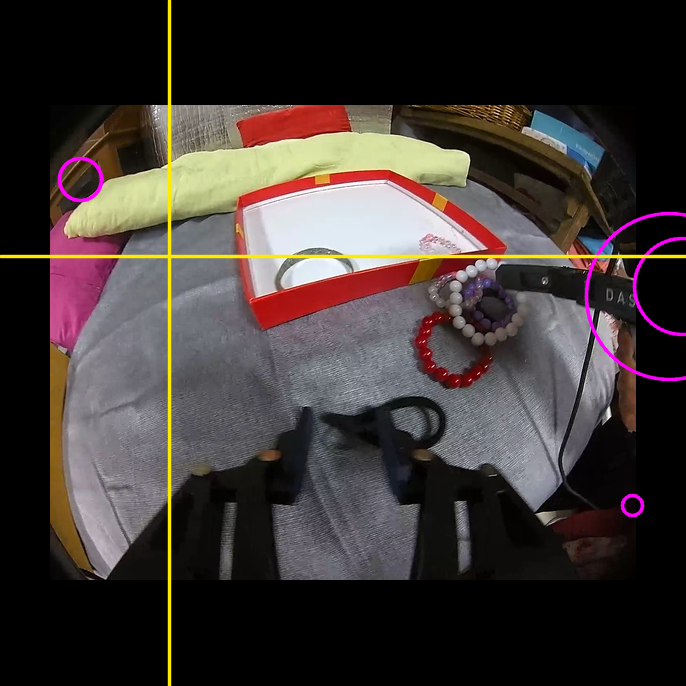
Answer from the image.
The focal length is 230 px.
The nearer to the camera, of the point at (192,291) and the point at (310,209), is the point at (192,291).
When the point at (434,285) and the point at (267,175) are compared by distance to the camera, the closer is the point at (434,285).
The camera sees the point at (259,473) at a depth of 7 cm.
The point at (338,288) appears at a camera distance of 15 cm.
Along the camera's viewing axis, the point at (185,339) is 16 cm out.
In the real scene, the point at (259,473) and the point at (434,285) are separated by 19 cm, point to point.
